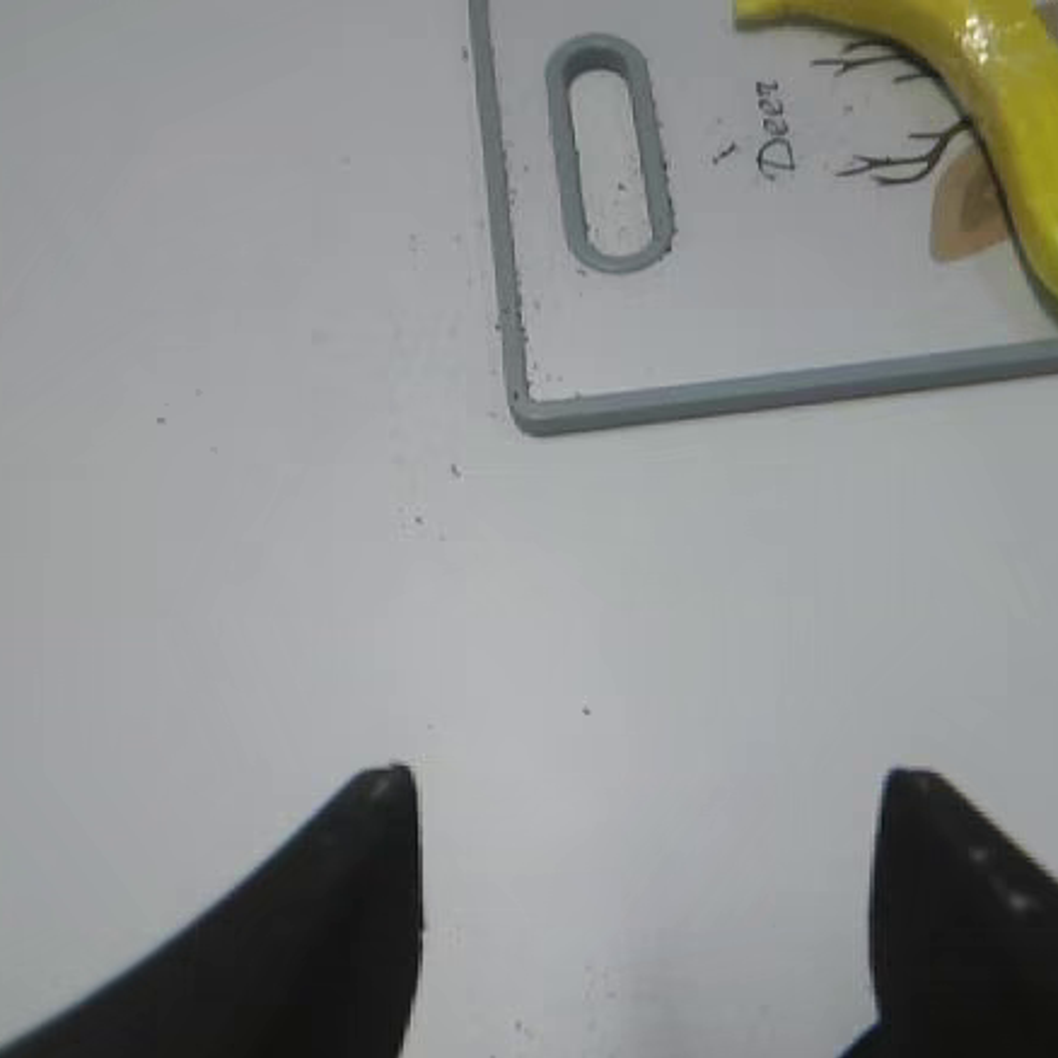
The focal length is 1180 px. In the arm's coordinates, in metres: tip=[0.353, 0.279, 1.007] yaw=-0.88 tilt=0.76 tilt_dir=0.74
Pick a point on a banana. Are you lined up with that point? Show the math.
Banana: at (993, 49)
Where the gripper would land if lowered straight down: (671, 983)
Error right in the image: about 0.116 m
Error up in the image: about 0.310 m
Image right, in the arm's axes = (cos(yaw), sin(yaw)) = (cos(-0.88), sin(-0.88)) = (0.637, -0.771)
Image up, in the arm's axes = (-sin(yaw), cos(yaw)) = (0.771, 0.637)
Move = error right * image right + error up * image up = 0.116 * (0.637, -0.771) + 0.310 * (0.771, 0.637) = (0.313, 0.108) m
New position = tip + move = (0.353, 0.279) + (0.313, 0.108) = (0.666, 0.387) m
Distance to move = sqrt(0.313^2 + 0.108^2) = 0.331 m
Lined up (within 0.02 m)? 0.331 >= 0.02, so no
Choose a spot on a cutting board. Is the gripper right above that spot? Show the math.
Cutting board: at (708, 254)
Where the gripper would land if lowered straight down: (671, 983)
Error right in the image: about 0.016 m
Error up in the image: about 0.252 m
Image right, in the arm's axes = (cos(yaw), sin(yaw)) = (cos(-0.88), sin(-0.88)) = (0.637, -0.771)
Image up, in the arm's axes = (-sin(yaw), cos(yaw)) = (0.771, 0.637)
Move = error right * image right + error up * image up = 0.016 * (0.637, -0.771) + 0.252 * (0.771, 0.637) = (0.204, 0.148) m
New position = tip + move = (0.353, 0.279) + (0.204, 0.148) = (0.557, 0.427) m
Distance to move = sqrt(0.204^2 + 0.148^2) = 0.252 m
Lined up (within 0.02 m)? 0.252 >= 0.02, so no
